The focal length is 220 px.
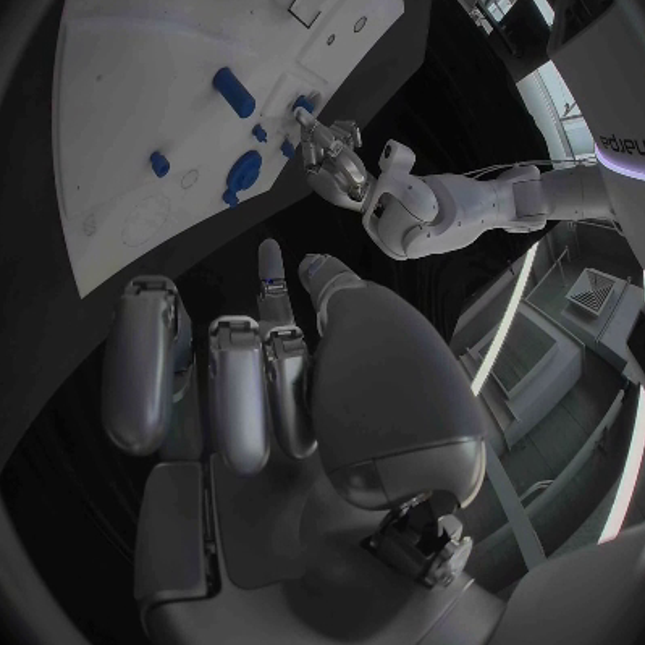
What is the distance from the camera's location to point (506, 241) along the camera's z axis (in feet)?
3.554

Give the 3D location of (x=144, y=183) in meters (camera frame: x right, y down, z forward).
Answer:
(-0.148, -0.089, 0.128)

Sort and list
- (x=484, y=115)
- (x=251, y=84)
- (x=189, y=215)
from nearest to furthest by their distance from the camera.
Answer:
(x=251, y=84), (x=189, y=215), (x=484, y=115)

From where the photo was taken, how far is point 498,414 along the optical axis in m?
1.729

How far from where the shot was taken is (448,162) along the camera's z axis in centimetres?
100.7

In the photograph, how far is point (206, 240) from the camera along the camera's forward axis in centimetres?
36.7

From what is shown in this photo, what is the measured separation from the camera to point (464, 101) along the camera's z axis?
85.8cm

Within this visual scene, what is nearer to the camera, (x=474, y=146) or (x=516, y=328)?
(x=474, y=146)

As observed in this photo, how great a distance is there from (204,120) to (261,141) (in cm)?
10.9

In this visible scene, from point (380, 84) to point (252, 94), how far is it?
427mm

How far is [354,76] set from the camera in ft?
0.948

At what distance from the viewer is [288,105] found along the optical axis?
0.223 metres

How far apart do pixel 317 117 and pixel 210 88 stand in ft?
0.924

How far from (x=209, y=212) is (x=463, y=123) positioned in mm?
1445

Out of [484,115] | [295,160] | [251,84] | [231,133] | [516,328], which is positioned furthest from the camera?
[516,328]

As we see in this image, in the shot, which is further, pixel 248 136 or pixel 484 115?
pixel 484 115

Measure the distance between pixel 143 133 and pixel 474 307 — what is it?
3.281m

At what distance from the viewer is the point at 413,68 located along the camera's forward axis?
434 mm

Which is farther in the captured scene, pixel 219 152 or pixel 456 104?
pixel 456 104

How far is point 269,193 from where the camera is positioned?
0.458 m

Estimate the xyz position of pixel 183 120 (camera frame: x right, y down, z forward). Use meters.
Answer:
(-0.108, -0.123, 0.117)

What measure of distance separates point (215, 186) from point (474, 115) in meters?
1.512

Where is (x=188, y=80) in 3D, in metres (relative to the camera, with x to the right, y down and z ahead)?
(-0.092, -0.129, 0.092)
